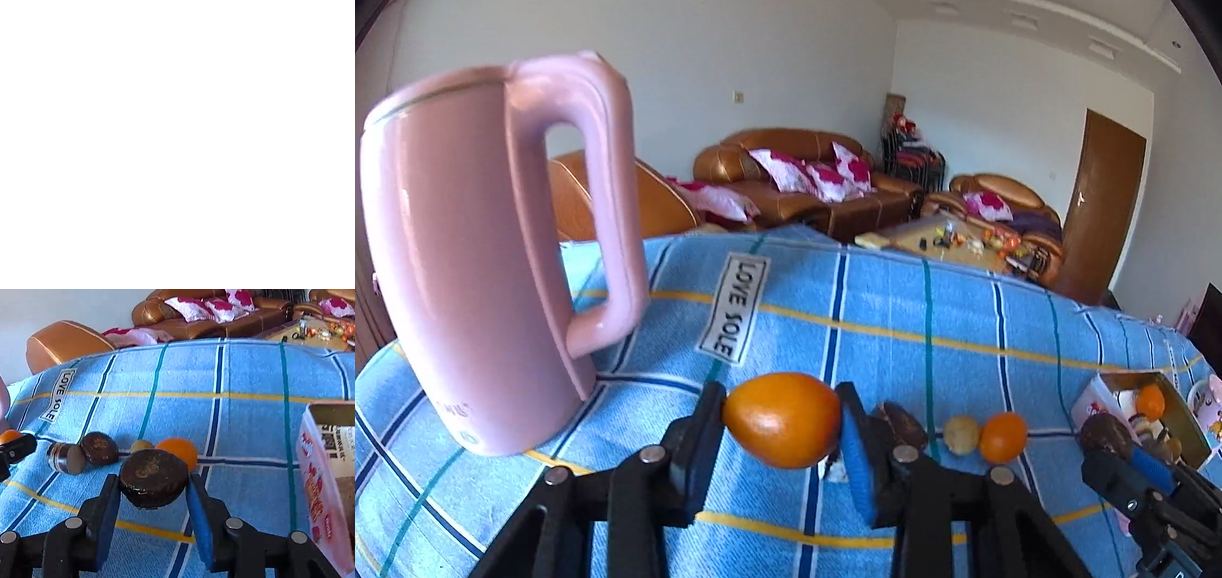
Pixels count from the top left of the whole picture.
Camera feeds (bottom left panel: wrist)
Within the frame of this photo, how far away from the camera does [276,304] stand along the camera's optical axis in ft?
8.379

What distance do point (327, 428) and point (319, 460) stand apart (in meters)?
0.077

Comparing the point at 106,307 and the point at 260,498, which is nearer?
the point at 260,498

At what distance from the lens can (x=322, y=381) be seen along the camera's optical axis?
21.1 cm

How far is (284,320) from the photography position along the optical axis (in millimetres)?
2510

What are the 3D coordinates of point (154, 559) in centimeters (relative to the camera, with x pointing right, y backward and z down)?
(-1.4, -13.8, 8.8)

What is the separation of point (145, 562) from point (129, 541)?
0.071ft

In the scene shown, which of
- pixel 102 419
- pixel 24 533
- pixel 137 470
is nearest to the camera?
pixel 137 470

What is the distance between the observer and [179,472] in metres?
0.116

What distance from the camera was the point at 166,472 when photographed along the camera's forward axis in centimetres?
11.5

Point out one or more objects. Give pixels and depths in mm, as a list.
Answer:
- tin box [319,499]: 127 mm
- dark round fruit [153,478]: 111 mm

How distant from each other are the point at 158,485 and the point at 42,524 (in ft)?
0.462

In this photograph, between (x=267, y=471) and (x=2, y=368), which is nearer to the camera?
(x=267, y=471)

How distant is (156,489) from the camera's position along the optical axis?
0.106 meters

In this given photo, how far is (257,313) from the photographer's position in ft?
7.490

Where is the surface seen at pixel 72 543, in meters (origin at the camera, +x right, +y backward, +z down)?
(-0.036, -0.066, 0.040)

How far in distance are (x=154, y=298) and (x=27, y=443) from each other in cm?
241.4

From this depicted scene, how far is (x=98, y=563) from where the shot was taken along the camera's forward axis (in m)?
0.065
